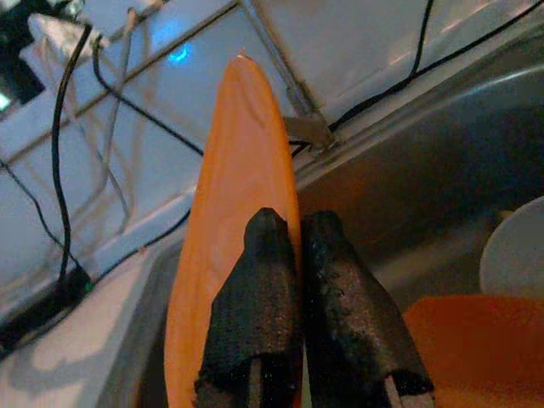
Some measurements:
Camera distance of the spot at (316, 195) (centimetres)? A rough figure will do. 40
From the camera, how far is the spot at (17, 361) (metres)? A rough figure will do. 0.43
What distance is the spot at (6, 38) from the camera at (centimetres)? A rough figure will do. 44
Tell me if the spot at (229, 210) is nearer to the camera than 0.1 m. nope
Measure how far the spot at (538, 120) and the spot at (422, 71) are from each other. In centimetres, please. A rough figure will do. 15
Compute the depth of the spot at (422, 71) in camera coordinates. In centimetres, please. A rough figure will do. 45
